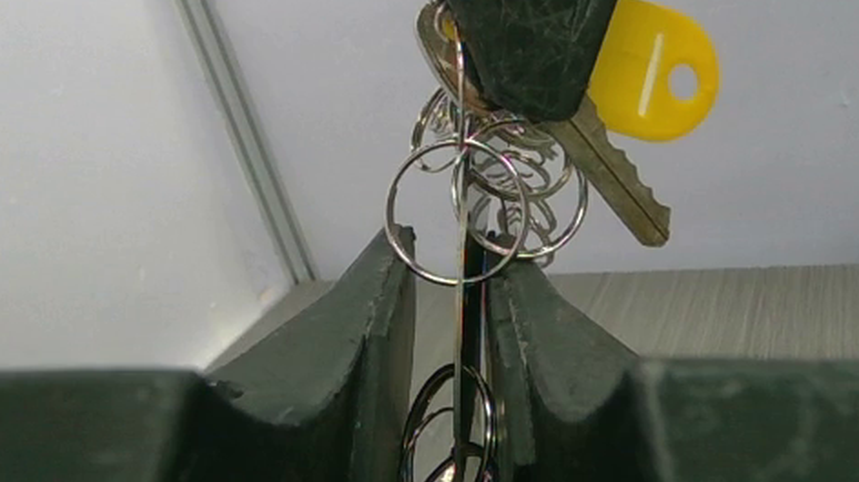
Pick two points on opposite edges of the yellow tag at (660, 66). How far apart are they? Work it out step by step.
True size ≈ 2.1 cm
Edges: (637, 137), (678, 12)
Size in the image = sqrt((678 - 637)^2 + (137 - 12)^2) = 132 px
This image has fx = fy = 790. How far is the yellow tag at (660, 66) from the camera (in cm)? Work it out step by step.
Depth = focal length * true size / size in the image = 790 * 2.1 / 132 = 12.6 cm
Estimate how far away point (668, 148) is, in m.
0.735
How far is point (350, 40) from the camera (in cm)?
84.6
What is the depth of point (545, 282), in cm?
11.2
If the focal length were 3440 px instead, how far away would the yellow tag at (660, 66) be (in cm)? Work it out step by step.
Depth = focal length * true size / size in the image = 3440 * 2.1 / 132 = 54.7 cm
